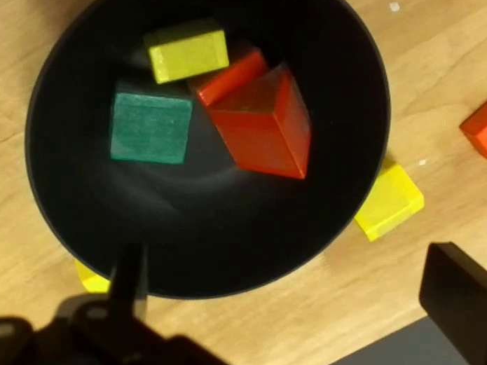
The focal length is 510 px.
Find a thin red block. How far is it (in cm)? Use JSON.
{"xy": [235, 78], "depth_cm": 25.7}
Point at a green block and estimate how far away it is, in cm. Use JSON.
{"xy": [151, 130], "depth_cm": 26.5}
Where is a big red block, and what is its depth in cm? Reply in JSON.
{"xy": [263, 135], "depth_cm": 25.1}
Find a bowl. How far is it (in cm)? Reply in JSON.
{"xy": [210, 243], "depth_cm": 30.3}
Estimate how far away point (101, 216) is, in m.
0.280
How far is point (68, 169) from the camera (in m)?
0.263
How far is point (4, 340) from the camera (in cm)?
10.1
